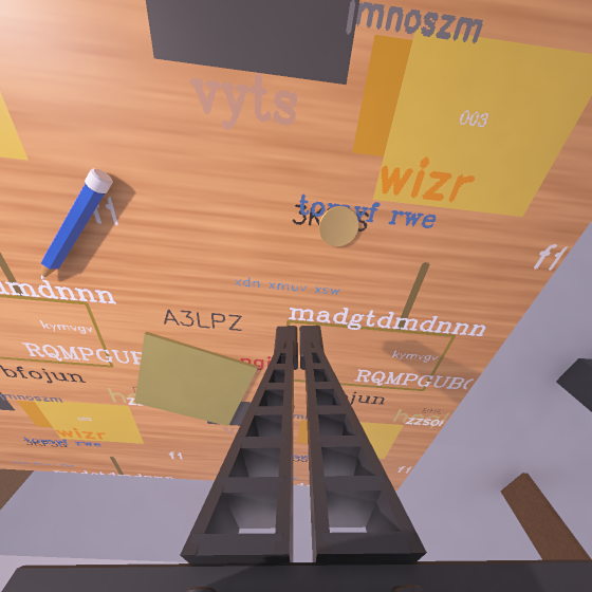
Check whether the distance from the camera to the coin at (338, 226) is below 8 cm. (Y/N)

N.

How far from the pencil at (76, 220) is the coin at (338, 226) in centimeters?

15.1 cm.

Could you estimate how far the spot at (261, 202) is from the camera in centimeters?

13.5 cm.

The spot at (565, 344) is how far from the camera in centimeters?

114.5 cm.

